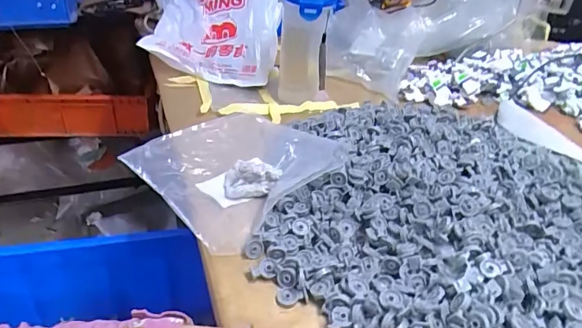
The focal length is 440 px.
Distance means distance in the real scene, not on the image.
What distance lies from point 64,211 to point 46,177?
0.136 metres

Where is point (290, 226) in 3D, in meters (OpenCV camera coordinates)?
(-0.001, 0.067, 0.472)

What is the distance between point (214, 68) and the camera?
749 millimetres

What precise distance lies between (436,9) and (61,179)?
4.244 ft

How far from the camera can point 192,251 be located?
77.9 cm

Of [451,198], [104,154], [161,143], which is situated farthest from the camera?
[104,154]

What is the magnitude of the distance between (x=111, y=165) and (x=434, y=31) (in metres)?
1.086

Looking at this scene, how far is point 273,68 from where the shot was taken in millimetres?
771

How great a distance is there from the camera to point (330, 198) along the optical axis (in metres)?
0.501

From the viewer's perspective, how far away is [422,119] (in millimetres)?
599

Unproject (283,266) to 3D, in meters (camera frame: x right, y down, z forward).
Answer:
(-0.008, 0.101, 0.432)

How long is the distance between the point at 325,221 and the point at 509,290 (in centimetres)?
18.8

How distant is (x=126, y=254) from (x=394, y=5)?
0.755 meters

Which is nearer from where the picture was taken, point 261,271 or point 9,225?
point 261,271

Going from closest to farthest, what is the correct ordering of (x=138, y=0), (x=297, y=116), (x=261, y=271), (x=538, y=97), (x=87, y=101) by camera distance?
(x=261, y=271) < (x=297, y=116) < (x=538, y=97) < (x=87, y=101) < (x=138, y=0)

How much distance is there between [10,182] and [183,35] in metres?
0.946

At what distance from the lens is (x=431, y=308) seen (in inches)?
14.88

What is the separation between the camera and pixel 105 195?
4.813 ft

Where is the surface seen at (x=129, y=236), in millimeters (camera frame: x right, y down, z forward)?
(-273, 123, 745)

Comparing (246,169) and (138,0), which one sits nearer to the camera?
(246,169)

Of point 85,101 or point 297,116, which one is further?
point 85,101

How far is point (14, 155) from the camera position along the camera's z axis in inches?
55.26

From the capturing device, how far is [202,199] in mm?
505
